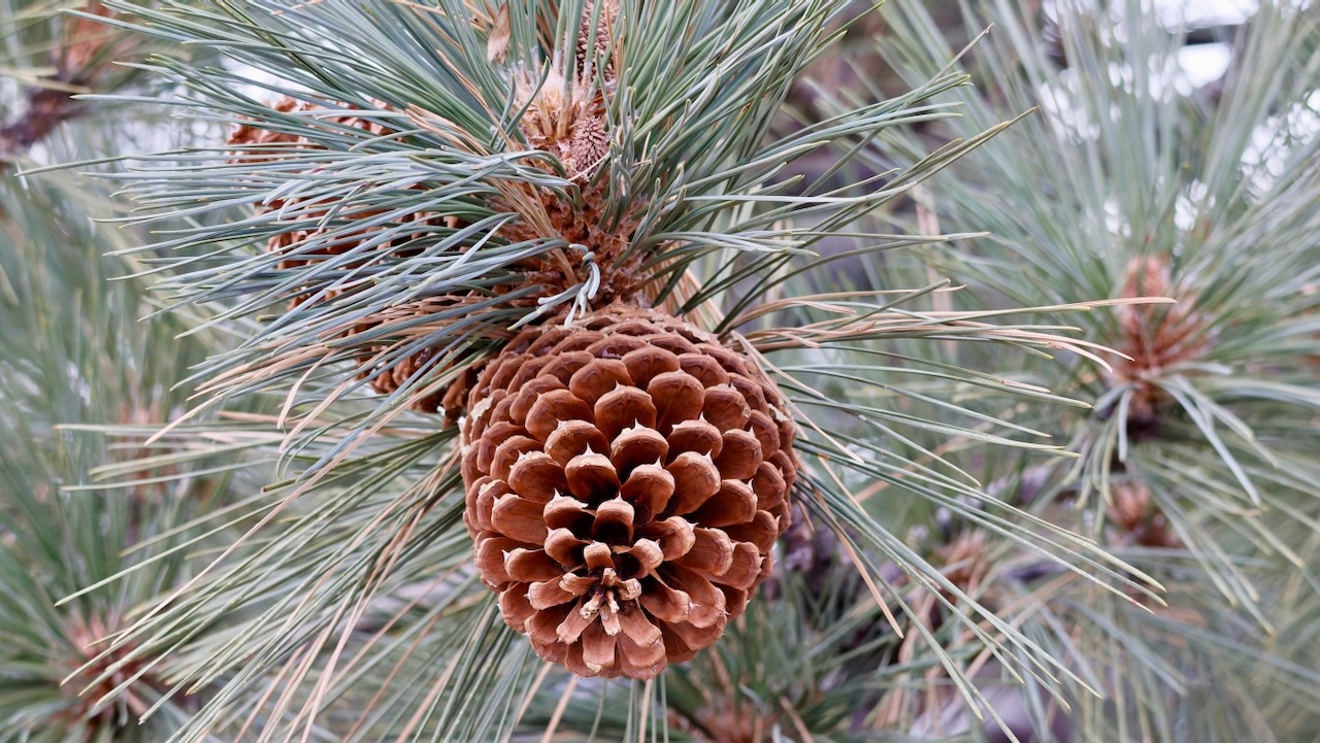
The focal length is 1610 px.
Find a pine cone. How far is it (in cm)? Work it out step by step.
Position in the image: (623, 487)
Opposite edges: (621, 675), (628, 308)
Size in the image = √((628 − 621)² + (675 − 308)²) = 367 px
True size ≈ 10.5 cm
Depth = focal length × true size ÷ size in the image = 1610 × 10.5 ÷ 367 = 46.1 cm
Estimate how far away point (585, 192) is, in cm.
49.6
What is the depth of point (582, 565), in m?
0.457
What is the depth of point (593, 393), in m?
0.460
